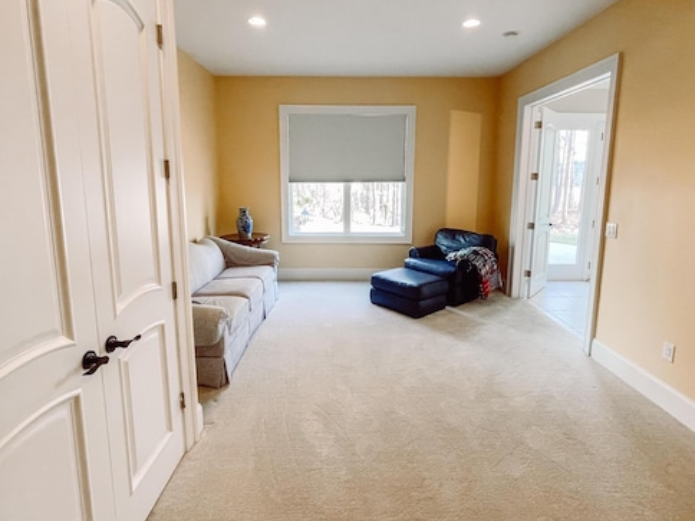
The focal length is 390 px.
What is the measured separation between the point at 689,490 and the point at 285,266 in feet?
14.9

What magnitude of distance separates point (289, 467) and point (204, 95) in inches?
166

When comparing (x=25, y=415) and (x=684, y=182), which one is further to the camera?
(x=684, y=182)

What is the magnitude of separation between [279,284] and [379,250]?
4.83 feet

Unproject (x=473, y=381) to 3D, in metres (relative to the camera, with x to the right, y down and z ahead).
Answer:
(0.91, 0.86, 2.92)

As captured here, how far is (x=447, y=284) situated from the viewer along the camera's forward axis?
441 centimetres

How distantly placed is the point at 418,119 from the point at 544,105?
1.52 m

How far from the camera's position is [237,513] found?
1815 mm

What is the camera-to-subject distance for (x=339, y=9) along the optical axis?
9.51 ft

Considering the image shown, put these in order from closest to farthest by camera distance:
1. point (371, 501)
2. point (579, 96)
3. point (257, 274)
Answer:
point (371, 501), point (257, 274), point (579, 96)

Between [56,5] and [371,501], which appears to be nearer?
[56,5]

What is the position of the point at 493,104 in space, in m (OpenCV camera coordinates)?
(1.95, -2.10, 5.13)

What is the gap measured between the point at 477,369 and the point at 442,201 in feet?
9.37

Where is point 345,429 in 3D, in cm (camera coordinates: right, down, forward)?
(-1, 98, 238)

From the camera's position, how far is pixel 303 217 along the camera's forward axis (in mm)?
5545

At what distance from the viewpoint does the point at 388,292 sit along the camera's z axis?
4.34 m

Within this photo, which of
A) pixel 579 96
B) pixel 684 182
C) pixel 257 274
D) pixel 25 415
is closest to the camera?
pixel 25 415

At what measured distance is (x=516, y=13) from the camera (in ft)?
9.74

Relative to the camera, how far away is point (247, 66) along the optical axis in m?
4.53

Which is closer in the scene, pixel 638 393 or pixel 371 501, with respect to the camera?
pixel 371 501

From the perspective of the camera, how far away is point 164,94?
1.78 metres

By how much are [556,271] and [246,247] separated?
13.9 feet

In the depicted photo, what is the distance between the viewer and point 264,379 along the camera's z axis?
2.92m
